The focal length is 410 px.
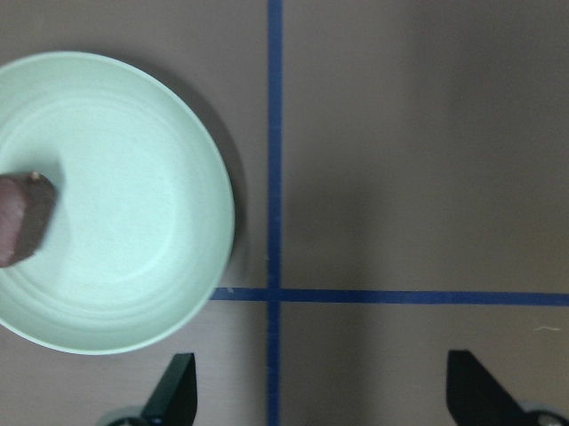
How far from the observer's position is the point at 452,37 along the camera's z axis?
279mm

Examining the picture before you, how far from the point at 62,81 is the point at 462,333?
336 mm

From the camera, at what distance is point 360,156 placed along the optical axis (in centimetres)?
29.1

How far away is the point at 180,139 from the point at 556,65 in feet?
0.863

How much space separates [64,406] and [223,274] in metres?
0.167

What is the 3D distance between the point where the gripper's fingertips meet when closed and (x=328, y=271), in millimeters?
146

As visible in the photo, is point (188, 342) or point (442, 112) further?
point (188, 342)

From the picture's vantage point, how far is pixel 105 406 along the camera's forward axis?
1.055 feet

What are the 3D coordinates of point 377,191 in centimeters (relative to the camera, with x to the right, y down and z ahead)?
(6.4, -1.5, 29.5)

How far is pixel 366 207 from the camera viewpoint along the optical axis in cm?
29.7

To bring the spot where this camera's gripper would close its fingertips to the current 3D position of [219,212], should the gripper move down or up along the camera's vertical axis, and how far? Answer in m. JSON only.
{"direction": "up", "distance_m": 0.058}

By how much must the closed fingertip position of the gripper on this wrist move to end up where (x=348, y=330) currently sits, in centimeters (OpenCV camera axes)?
(3.4, 3.1, 15.1)

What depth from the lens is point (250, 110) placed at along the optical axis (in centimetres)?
28.5

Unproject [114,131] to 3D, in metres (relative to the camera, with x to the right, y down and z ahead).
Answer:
(-0.120, -0.055, 0.283)

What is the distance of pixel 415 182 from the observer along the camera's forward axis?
0.294 metres

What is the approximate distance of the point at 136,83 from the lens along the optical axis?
268 mm

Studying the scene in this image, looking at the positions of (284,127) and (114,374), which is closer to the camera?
(284,127)

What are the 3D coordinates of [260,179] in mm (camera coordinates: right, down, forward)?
(-20, -23, 293)

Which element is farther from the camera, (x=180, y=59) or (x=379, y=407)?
(x=379, y=407)

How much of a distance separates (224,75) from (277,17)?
5.3 cm

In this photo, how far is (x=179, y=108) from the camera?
10.44 inches

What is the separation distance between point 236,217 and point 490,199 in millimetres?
184

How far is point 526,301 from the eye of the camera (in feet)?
1.014

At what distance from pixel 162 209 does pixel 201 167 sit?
0.043 m

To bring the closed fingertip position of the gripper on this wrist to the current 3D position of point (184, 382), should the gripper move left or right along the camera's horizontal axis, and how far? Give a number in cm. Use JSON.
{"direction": "left", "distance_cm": 4.5}
